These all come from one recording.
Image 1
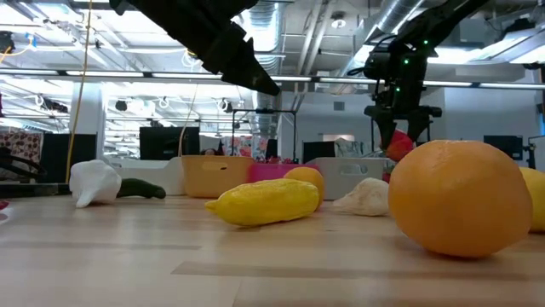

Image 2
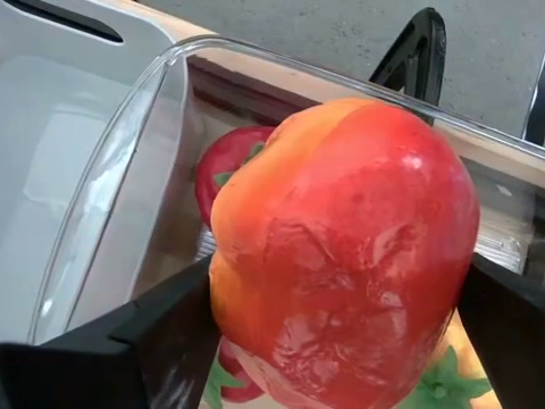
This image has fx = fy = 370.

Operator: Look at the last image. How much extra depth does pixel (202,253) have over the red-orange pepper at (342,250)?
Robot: about 15.0 cm
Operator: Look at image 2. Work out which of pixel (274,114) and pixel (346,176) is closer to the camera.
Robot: pixel (346,176)
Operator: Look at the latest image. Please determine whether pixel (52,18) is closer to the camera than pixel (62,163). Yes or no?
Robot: yes
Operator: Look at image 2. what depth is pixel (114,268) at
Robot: about 14.5 cm
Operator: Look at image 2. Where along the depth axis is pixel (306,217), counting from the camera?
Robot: about 7.3 cm
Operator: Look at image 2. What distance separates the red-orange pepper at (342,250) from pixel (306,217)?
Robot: about 1.0 cm
